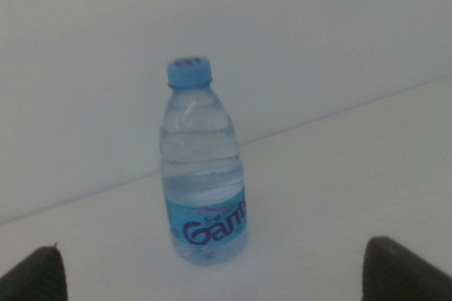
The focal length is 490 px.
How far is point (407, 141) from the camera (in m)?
0.561
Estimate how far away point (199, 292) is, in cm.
37.9
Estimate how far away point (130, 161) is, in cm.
53.9
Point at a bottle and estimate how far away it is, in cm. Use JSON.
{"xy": [202, 170], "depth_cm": 36.1}
